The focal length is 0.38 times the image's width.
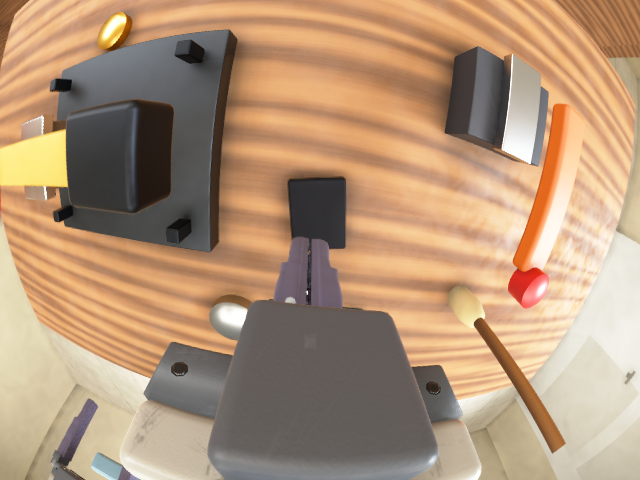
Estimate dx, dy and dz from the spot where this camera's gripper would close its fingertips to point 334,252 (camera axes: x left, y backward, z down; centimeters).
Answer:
(-2.5, -12.1, 0.8)

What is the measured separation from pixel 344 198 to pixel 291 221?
0.061 metres

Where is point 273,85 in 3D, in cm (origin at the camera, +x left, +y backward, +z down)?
(4.8, -21.4, -15.8)

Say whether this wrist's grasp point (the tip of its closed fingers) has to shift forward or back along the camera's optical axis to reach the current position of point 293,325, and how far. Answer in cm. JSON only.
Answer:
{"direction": "back", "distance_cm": 12.5}

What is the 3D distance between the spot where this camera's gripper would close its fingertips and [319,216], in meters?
0.094

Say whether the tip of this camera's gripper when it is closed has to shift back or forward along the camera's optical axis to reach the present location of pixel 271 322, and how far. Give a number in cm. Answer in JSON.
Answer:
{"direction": "back", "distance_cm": 12.6}

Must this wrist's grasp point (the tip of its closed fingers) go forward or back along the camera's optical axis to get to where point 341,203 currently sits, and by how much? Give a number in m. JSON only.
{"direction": "forward", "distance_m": 0.084}

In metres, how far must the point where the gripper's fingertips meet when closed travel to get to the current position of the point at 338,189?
0.100

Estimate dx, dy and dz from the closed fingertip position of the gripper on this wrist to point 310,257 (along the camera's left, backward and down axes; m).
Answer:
(-0.002, 0.015, 0.005)

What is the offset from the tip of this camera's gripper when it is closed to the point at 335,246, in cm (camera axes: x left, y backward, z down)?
(-2.5, -10.3, 0.1)

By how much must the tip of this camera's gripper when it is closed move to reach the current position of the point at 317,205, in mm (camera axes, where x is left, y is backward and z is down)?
(-5, -84, -42)

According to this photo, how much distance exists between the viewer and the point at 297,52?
20.0 centimetres

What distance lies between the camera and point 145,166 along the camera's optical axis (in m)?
0.083

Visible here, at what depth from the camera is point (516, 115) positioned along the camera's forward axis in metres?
0.165

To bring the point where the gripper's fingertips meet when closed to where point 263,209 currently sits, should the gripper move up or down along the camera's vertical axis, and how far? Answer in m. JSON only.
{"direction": "up", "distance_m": 0.040}

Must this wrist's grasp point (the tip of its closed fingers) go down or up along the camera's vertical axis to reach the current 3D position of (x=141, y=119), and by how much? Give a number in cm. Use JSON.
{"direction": "up", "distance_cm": 5.4}

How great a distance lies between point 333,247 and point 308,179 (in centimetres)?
8.0

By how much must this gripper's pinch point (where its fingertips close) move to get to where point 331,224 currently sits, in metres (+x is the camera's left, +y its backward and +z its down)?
(-0.020, -0.093, -0.023)

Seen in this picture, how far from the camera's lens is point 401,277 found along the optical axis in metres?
0.307

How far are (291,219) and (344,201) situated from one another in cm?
5.9
